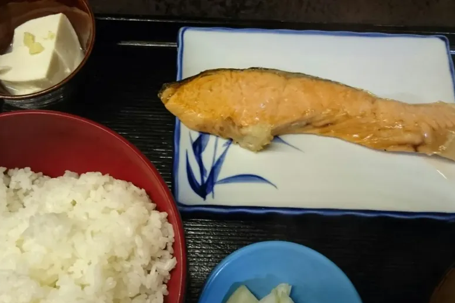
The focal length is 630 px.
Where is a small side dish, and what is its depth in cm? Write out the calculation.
Location: (39, 55)
Endpoints: (2, 83), (73, 30)
Span in the image = sqrt((73 - 2)^2 + (83 - 30)^2) = 89 px
Physical span: about 5.8 cm
Depth = focal length * physical span / span in the image = 630 * 5.8 / 89 = 41.1 cm
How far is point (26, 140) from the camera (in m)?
0.35
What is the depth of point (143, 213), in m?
0.34
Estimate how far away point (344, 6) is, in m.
0.49
